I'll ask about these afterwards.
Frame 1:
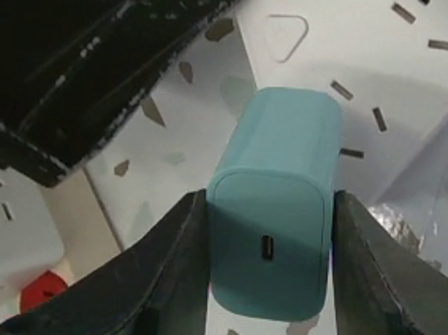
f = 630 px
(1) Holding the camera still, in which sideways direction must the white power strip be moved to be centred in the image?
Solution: Left.
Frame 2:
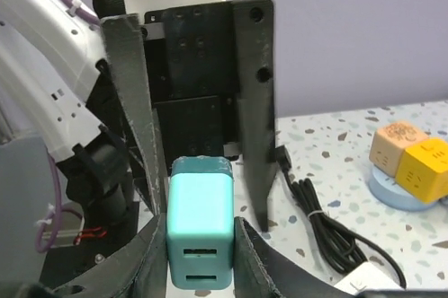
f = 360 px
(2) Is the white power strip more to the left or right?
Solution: Right.
